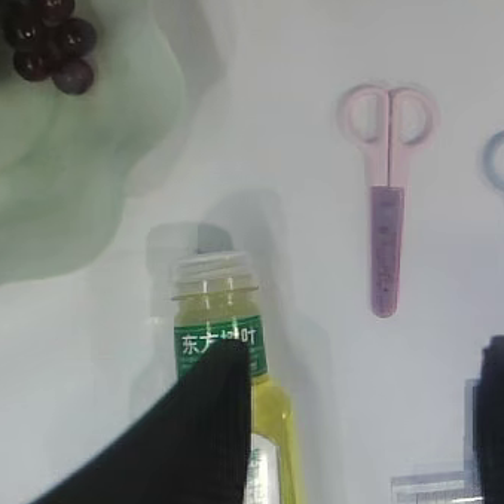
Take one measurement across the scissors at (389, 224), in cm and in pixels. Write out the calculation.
Actual span ≈ 12.0 cm
Edges: (389, 91), (389, 315)
Span in the image = 315 − 91 = 224 px
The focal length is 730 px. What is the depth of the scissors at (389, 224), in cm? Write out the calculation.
Depth = focal length × actual span ÷ span in the image = 730 × 12.0 ÷ 224 = 39.1 cm
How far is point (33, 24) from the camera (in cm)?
33.9
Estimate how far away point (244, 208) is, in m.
0.380
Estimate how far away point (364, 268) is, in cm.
38.7
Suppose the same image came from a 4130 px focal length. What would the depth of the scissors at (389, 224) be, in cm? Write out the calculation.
Depth = focal length × actual span ÷ span in the image = 4130 × 12.0 ÷ 224 = 221.2 cm
